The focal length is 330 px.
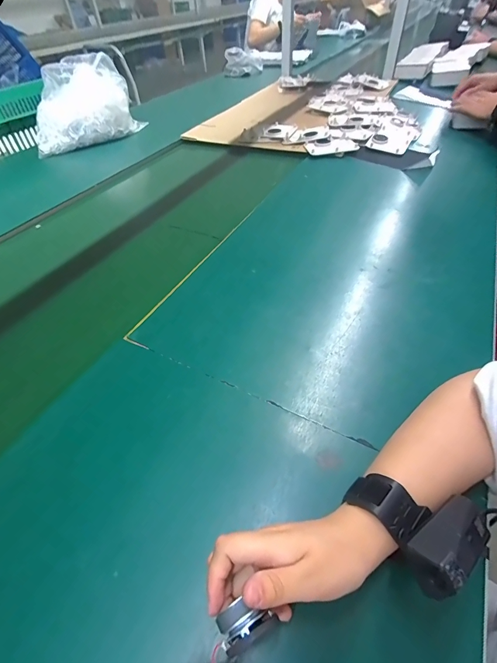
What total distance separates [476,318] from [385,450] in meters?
0.265

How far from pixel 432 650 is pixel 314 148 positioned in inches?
36.24

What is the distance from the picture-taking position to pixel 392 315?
46.1 cm

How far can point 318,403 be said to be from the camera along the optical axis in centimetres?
37.2

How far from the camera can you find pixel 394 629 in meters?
0.258

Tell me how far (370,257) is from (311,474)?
0.379 m

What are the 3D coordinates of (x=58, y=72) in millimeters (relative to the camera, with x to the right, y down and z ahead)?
(-525, -716, 903)

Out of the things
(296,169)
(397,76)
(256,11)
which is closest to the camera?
(296,169)

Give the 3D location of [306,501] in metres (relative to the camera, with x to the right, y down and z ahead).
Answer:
(0.055, 0.160, 0.307)

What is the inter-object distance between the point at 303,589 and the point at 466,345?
353mm

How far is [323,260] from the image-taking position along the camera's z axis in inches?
21.76

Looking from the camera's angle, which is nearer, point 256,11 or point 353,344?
point 353,344

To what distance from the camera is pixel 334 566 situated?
219 mm

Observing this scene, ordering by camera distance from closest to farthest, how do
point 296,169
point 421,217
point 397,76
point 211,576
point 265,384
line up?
point 211,576
point 265,384
point 421,217
point 296,169
point 397,76

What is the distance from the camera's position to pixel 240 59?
4.968 ft

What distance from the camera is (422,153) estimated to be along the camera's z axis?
83.3cm

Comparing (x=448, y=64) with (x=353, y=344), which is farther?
(x=448, y=64)

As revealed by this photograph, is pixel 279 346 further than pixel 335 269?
No

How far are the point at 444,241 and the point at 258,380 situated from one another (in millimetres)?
425

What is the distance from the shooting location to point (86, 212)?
0.800 meters

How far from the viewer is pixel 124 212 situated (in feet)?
2.848

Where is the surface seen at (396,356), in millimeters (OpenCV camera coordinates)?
(188, 32, 418)

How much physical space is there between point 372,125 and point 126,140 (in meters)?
0.723
